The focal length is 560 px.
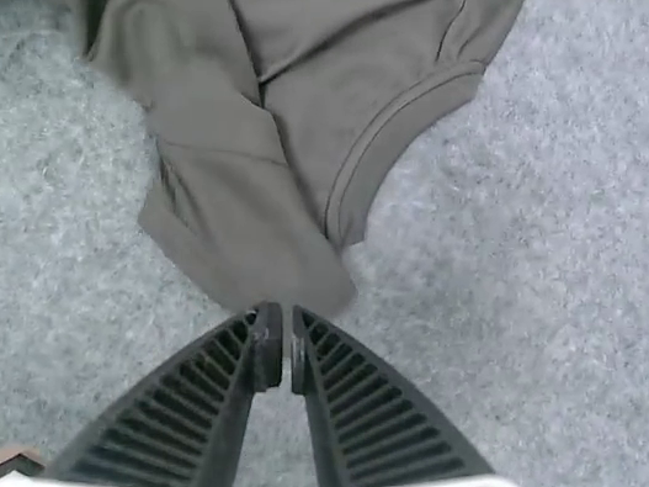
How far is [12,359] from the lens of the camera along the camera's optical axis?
0.838 ft

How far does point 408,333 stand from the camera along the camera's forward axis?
31.8cm

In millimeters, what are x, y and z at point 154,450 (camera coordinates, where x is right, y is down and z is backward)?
(-26, 32, -87)

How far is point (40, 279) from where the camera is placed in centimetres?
25.9

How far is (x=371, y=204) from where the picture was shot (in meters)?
0.312

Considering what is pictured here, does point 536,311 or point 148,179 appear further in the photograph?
point 536,311

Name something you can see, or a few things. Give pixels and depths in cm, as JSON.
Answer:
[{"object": "sleeve", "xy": [239, 199], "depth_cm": 28.8}]

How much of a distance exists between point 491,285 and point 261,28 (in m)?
0.195

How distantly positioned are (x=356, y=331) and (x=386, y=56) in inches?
6.09

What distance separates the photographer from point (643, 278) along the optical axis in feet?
1.203

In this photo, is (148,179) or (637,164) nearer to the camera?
(148,179)

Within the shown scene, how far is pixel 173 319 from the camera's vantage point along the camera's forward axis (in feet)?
0.911

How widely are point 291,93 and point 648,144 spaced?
0.238 m

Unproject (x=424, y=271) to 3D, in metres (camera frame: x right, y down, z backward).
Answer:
(0.057, 0.016, -0.321)

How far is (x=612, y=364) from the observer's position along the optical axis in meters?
0.360

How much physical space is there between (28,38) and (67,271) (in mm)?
111

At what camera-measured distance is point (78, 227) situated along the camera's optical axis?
0.264 meters
